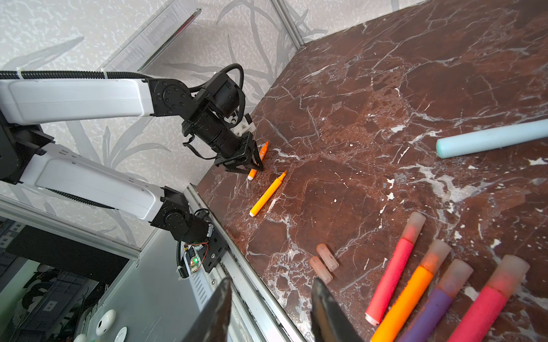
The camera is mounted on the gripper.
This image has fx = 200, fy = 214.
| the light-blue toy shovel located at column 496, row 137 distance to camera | 23.9 centimeters |
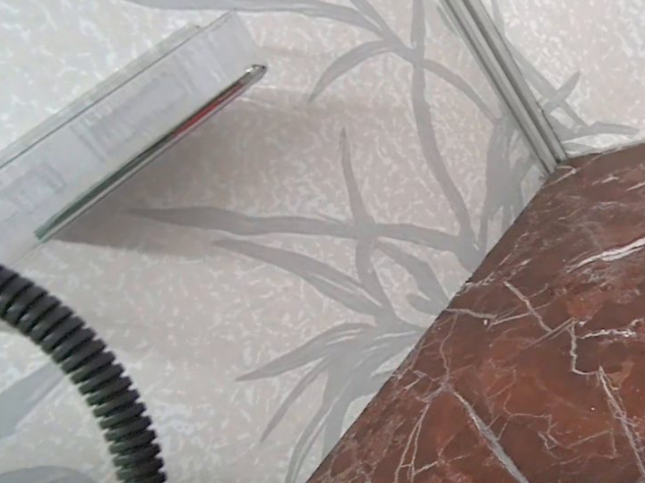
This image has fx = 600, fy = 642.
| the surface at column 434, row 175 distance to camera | 80.6 centimeters |
